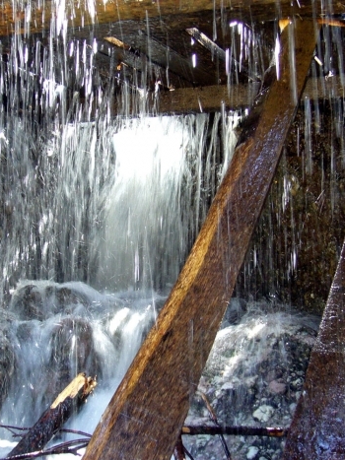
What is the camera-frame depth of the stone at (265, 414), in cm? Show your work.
Edge pixels: (271, 405), (258, 421)
Real size parallel to the image plane ≈ 15.5 cm
Size in pixels = √((271 - 258)² + (421 - 405)²) = 21 px
Focal length ≈ 530 px
Depth = focal length × real size / size in pixels = 530 × 15.5 / 21 = 391.2 cm
